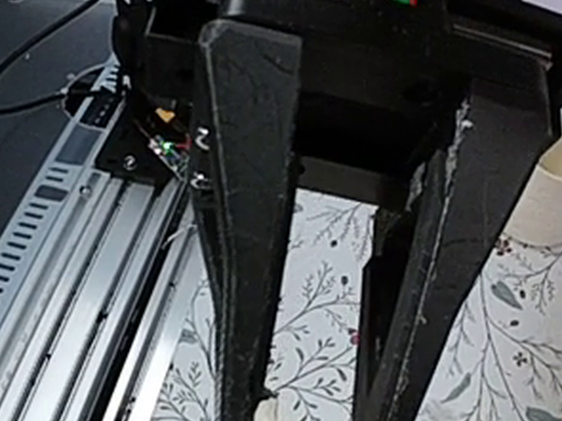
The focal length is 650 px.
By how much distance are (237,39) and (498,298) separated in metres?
0.456

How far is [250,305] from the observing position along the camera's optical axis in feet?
0.380

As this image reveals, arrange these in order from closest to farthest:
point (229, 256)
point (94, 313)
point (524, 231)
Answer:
point (229, 256) → point (94, 313) → point (524, 231)

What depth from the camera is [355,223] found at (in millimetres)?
559

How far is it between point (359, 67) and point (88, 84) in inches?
21.94

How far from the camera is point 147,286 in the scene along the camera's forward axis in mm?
502

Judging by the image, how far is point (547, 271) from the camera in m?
0.544

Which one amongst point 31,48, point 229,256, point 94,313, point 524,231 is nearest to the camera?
point 229,256

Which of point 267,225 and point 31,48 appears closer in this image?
point 267,225

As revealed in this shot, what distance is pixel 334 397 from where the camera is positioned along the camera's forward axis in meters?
0.458

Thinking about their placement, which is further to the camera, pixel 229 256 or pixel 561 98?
pixel 561 98

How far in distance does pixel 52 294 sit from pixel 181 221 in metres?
0.125

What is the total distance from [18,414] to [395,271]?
36.8 cm

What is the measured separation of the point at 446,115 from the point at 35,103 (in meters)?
0.560

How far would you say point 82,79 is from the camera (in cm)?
64.5

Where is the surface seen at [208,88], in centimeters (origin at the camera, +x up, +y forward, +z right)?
(2.3, 12.1, -1.4)

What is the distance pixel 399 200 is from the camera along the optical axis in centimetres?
17.0

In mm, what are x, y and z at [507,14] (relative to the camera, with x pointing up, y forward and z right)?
(44, 136, 51)

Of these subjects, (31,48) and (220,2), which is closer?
(220,2)

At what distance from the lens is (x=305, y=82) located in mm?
139

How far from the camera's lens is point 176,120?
57.7cm

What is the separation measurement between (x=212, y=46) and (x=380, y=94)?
0.040m

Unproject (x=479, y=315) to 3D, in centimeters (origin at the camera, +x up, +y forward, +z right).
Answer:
(-8.5, 51.0, 16.2)
